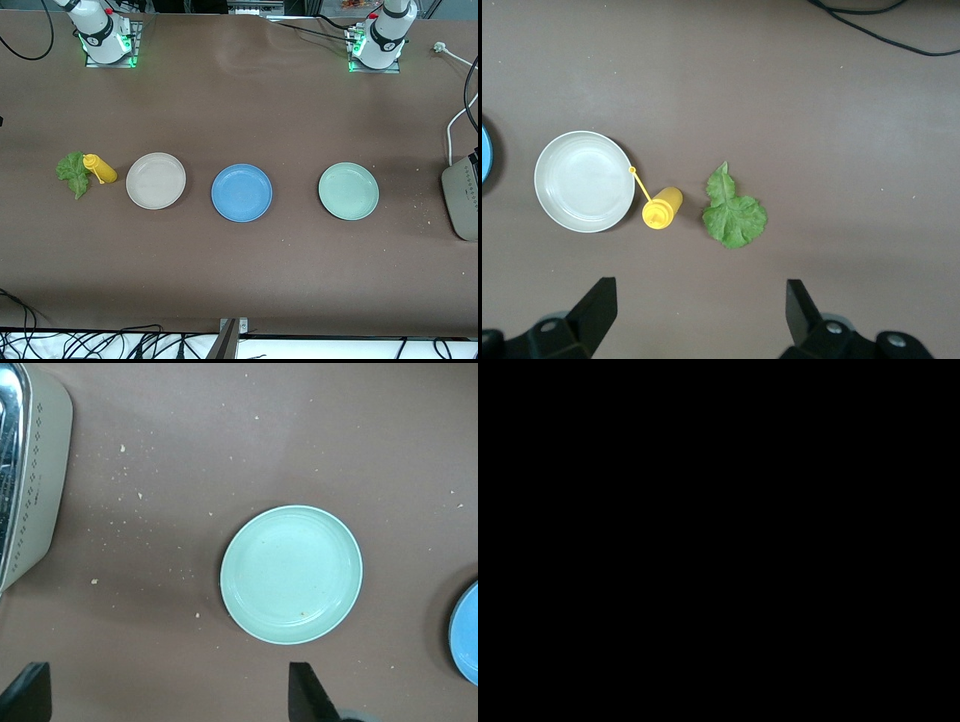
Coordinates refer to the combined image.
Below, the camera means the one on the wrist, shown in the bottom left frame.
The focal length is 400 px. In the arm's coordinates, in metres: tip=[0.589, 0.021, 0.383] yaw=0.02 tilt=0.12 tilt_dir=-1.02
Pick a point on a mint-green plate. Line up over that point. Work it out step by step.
Mint-green plate: at (291, 574)
Spot straight below the gripper: (172, 508)
Offset right in the picture ≈ 0.166 m
Offset up in the picture ≈ -0.097 m
Picture right, in the arm's axes = (cos(yaw), sin(yaw)) = (cos(0.02), sin(0.02)) = (1.000, 0.020)
Picture up, in the arm's axes = (-sin(yaw), cos(yaw)) = (-0.020, 1.000)
Move = offset right * picture right + offset up * picture up = 0.166 * (1.000, 0.020) + (-0.097) * (-0.020, 1.000) = (0.168, -0.094) m
New position = tip + move = (0.589, 0.021) + (0.168, -0.094) = (0.757, -0.073) m
Distance to move = sqrt(0.168^2 + (-0.094)^2) = 0.193 m
Lined up already (within 0.02 m)? 0.193 >= 0.02, so no
